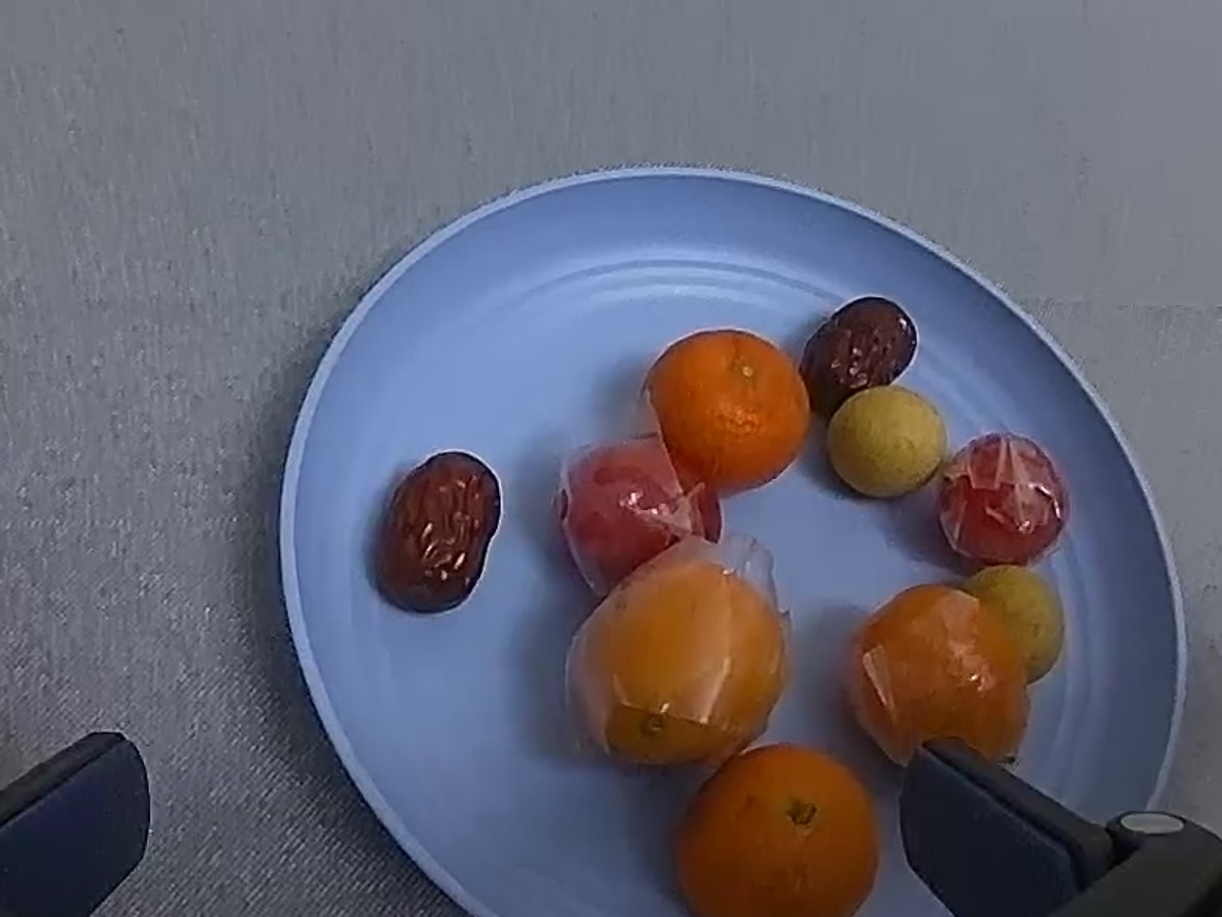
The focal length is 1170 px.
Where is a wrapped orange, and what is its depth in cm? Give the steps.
Position in the image: (681, 662)
Endpoints: (582, 726), (775, 604)
Size in pixels = √((775 − 582)² + (726 − 604)²) = 228 px
Physical size ≈ 4.3 cm
Distance = focal length × physical size ÷ size in pixels = 1170 × 4.3 ÷ 228 = 22.1 cm
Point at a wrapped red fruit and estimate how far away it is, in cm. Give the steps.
Position in the image: (625, 506)
Endpoints: (563, 539), (681, 477)
Size in pixels = √((681 − 563)² + (539 − 477)²) = 133 px
Physical size ≈ 2.7 cm
Distance = focal length × physical size ÷ size in pixels = 1170 × 2.7 ÷ 133 = 23.8 cm
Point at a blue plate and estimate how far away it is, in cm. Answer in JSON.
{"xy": [409, 294], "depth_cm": 24.9}
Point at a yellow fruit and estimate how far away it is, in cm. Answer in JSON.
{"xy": [1024, 617], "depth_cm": 23.5}
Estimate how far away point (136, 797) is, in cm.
13.7
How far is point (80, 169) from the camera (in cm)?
28.1
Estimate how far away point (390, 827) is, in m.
0.19
